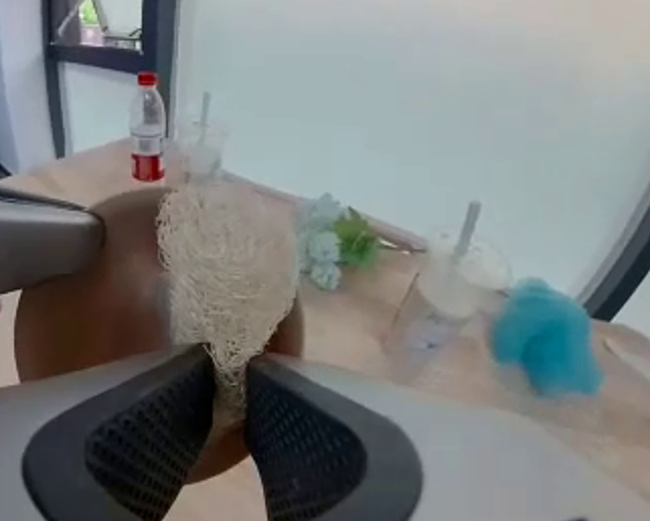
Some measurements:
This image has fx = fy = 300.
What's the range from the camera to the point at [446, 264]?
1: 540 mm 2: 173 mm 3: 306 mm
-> 3: 306 mm
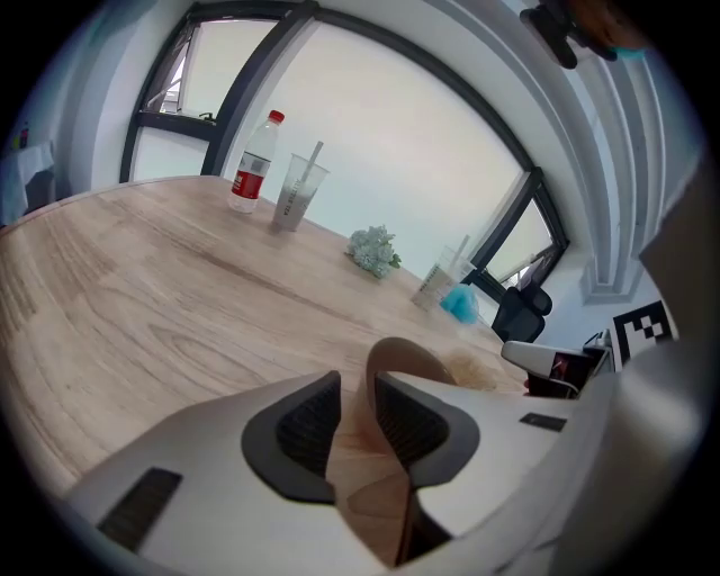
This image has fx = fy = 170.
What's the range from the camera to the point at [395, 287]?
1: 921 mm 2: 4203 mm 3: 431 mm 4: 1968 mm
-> 3: 431 mm
